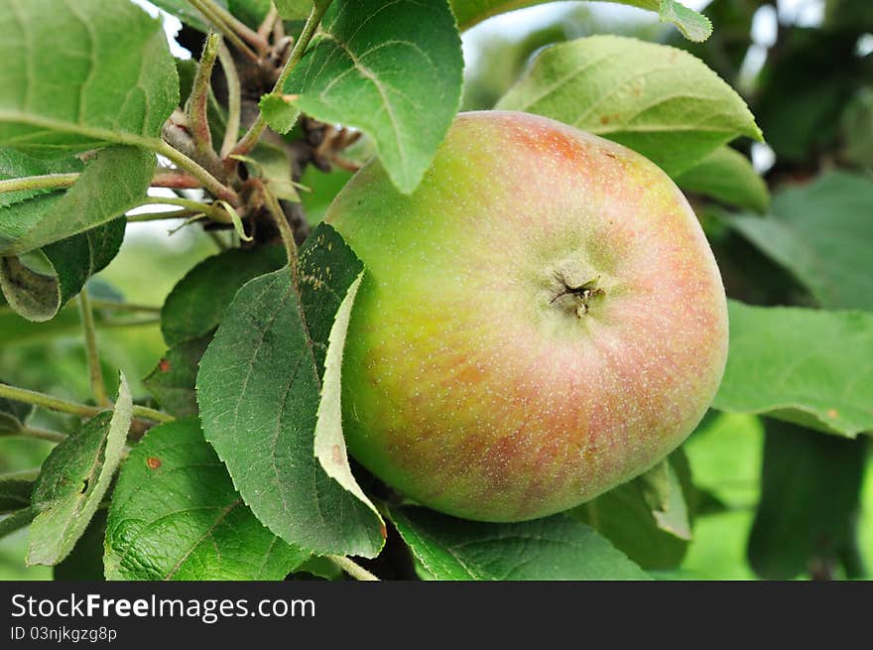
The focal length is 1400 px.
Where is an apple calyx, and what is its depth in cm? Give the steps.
Location: (580, 294)
Edge pixels: (549, 301), (605, 292)
Size in pixels = √((605 − 549)² + (301 − 292)²) = 57 px
Real size ≈ 1.1 cm
Distance from the camera = focal length × real size ÷ size in pixels = 1400 × 1.1 ÷ 57 = 27.0 cm
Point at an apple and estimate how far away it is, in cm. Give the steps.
Location: (526, 320)
Edge pixels: (442, 510), (603, 141)
Size in pixels = √((603 − 442)² + (510 − 141)²) = 403 px
Real size ≈ 7.7 cm
Distance from the camera = focal length × real size ÷ size in pixels = 1400 × 7.7 ÷ 403 = 26.7 cm
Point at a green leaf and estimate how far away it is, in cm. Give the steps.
Location: (277, 423)
Edge pixels: (237, 294), (322, 554)
Size in pixels = √((322 − 237)² + (554 − 294)²) = 274 px
Real size ≈ 5.2 cm
Distance from the camera = focal length × real size ÷ size in pixels = 1400 × 5.2 ÷ 274 = 26.6 cm
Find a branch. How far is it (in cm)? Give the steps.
Location: (203, 97)
Edge pixels: (199, 156), (209, 34)
Size in pixels = √((209 − 199)² + (156 − 34)²) = 122 px
Real size ≈ 2.4 cm
Distance from the camera = focal length × real size ÷ size in pixels = 1400 × 2.4 ÷ 122 = 27.5 cm
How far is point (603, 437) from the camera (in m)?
0.268
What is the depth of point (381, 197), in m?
0.272
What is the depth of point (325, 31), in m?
0.265
